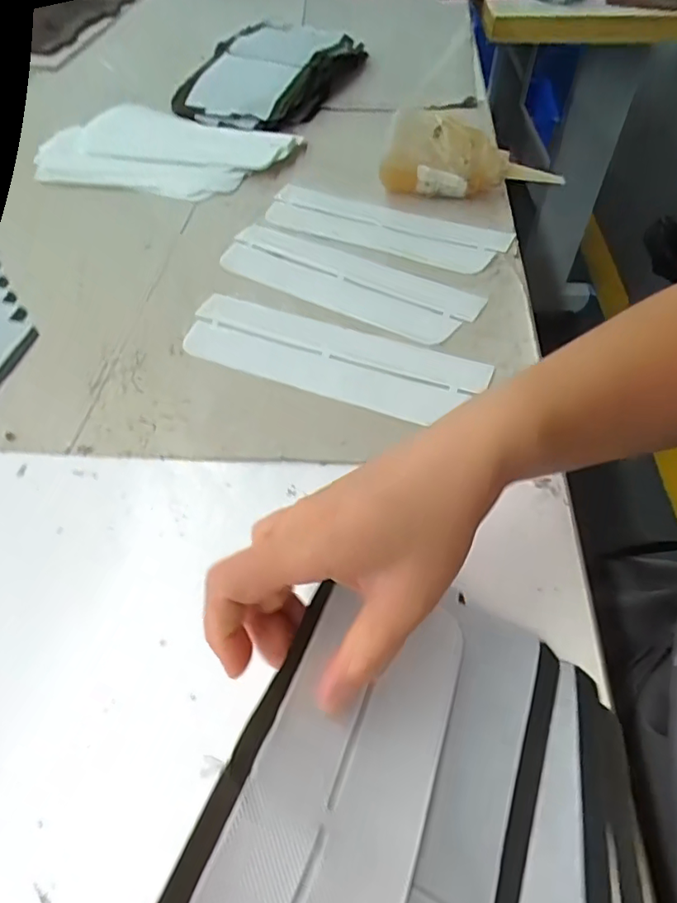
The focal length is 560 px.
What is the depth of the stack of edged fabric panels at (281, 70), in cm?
68.5
